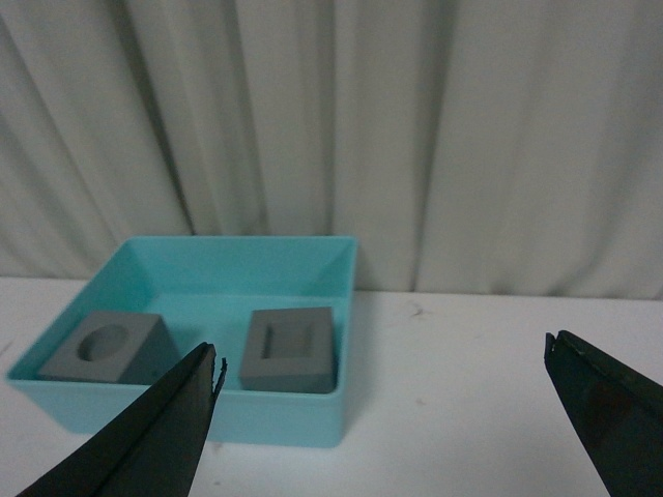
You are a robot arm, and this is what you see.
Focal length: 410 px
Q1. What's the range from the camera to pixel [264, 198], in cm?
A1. approximately 52.5 cm

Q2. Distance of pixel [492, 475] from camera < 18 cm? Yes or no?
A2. no

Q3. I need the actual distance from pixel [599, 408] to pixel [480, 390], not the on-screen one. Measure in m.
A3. approximately 0.408 m

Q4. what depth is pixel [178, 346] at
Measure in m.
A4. approximately 0.524 m

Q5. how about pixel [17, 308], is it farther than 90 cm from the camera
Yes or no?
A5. no

